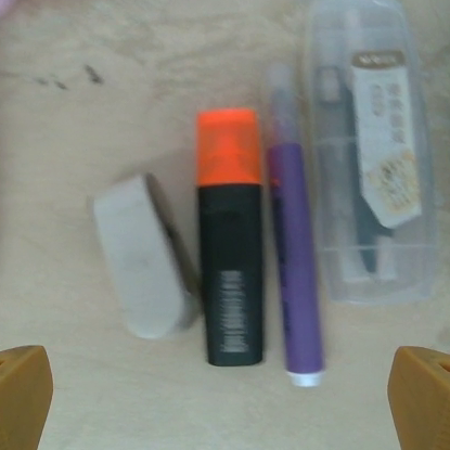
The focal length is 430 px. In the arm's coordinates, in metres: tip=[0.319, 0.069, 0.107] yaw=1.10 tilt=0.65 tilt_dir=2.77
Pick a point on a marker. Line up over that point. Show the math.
Marker: at (231, 227)
Spot straight below the gripper: (241, 340)
Error right in the image ≈ -0.003 m
Error up in the image ≈ 0.046 m
Image right, in the arm's axes = (cos(yaw), sin(yaw)) = (cos(1.10), sin(1.10)) = (0.454, 0.891)
Image up, in the arm's axes = (-sin(yaw), cos(yaw)) = (-0.891, 0.454)
Move = error right × image right + error up × image up = -0.003 × (0.454, 0.891) + 0.046 × (-0.891, 0.454) = (-0.042, 0.018) m
Goal = tip + move = (0.319, 0.069) + (-0.042, 0.018) = (0.277, 0.087) m
Distance to move = √((-0.042)² + 0.018²) = 0.046 m
Lined up before moving (within 0.02 m)? 0.046 ≥ 0.02, so no
